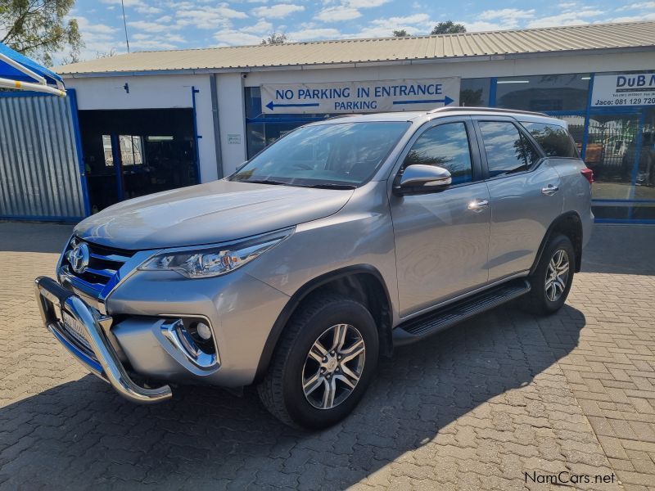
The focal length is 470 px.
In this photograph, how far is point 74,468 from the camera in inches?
104

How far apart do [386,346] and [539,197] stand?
86.5 inches

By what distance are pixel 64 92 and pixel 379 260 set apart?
619 centimetres

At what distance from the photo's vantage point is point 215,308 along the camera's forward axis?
2.31 meters

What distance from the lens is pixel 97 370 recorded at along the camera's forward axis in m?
2.51

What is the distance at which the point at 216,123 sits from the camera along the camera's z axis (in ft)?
35.0

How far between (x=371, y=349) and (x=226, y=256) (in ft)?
3.91

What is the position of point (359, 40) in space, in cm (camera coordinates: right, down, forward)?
(99, -647, 1495)

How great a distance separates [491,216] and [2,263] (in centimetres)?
742

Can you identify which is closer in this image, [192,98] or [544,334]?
[544,334]

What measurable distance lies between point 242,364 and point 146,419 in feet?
3.71

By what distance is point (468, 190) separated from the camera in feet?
12.1

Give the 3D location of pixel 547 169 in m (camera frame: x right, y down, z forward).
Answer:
(2.11, -0.73, 4.54)

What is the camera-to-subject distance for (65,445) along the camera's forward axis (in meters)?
2.84

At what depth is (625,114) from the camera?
32.2 ft

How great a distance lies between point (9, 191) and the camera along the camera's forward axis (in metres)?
11.7

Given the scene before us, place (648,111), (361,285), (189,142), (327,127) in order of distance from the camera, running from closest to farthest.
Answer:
(361,285) → (327,127) → (648,111) → (189,142)

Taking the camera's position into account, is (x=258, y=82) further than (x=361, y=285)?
Yes

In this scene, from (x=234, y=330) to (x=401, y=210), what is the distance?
1.39m

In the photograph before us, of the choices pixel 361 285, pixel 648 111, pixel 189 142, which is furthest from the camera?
pixel 189 142

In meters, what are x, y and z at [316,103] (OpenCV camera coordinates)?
(-0.24, -3.14, 10.46)

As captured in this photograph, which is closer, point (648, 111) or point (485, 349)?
point (485, 349)

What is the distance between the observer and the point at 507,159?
166 inches
